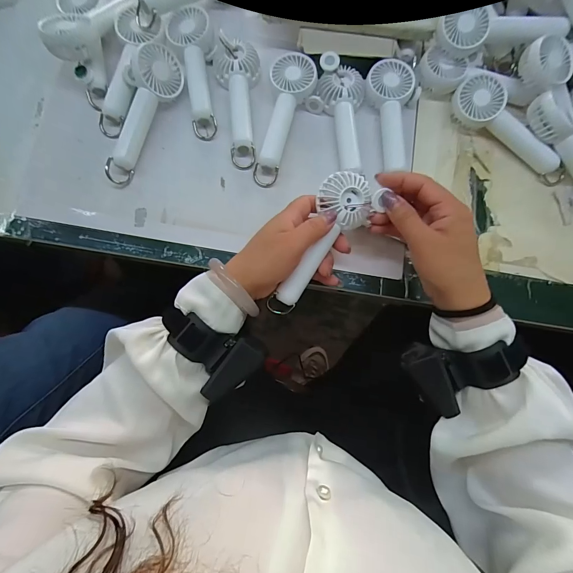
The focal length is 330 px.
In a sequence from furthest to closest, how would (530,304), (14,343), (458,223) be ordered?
(14,343)
(530,304)
(458,223)

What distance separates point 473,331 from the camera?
10.80 inches

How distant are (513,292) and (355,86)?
0.31 m

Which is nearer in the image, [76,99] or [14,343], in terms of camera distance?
[76,99]

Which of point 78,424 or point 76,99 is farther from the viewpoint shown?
point 76,99

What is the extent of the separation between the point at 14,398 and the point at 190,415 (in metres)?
0.37

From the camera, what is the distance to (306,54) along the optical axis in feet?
1.29

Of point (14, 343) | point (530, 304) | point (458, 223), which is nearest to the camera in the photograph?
point (458, 223)

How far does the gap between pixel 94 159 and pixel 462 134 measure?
0.46 meters

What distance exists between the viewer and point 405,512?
0.22m

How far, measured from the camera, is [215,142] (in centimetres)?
40.3

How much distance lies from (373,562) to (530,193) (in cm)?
42.4

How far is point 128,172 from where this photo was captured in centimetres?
38.5

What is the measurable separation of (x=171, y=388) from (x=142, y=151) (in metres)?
0.28

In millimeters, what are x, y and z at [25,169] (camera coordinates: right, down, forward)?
(-308, -138, 385)

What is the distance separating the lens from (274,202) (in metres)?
0.39

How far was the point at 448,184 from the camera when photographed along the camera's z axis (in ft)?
1.31

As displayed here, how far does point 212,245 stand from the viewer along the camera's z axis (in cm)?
37.5

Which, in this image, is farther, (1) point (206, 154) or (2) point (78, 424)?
(1) point (206, 154)

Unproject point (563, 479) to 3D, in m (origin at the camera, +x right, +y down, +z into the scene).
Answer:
(0.225, 0.156, 0.265)

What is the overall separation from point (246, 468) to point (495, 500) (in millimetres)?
224

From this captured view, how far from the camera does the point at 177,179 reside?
1.294 feet

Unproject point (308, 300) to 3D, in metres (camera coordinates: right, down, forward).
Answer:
(0.076, 0.048, 1.116)
